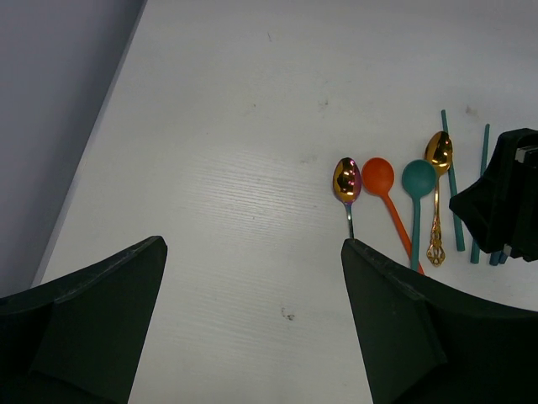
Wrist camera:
Input: quick one: gripper goes right, does it move away from the iridescent spoon near (x=346, y=178)?
a) Yes
b) No
Output: b
Input: which direction does the teal spoon near (x=419, y=177) need to go to line up with the gripper, right or left as seen in the picture?
a) left
b) right
Output: a
Input: Keeping the camera still, which direction would the orange spoon near (x=378, y=172) have to move to be centred left-to-right in the image? Pick left or right.
a) right
b) left
Output: b
Input: Does moving the gripper forward 95 mm result in the fingertips passing the iridescent spoon near (x=346, y=178)?
a) No
b) Yes
Output: a
